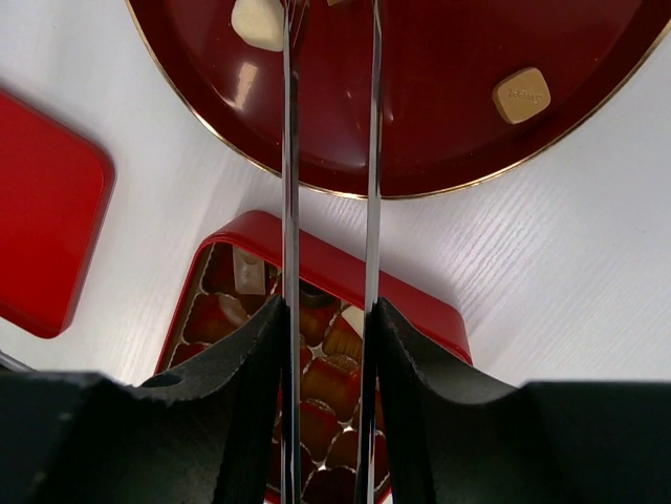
**Question:** If the red lid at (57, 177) were pushed directly toward the centre of the photo, which way would it move in the image, left or right?
**Answer:** right

**Question:** Would a gripper starting at the right edge of the image have less or more risk of hitting the red lid than one at the left edge?
**Answer:** less

**Question:** Which side of the image is free of the glossy red plate at (451, 49), right or left?
**Answer:** left

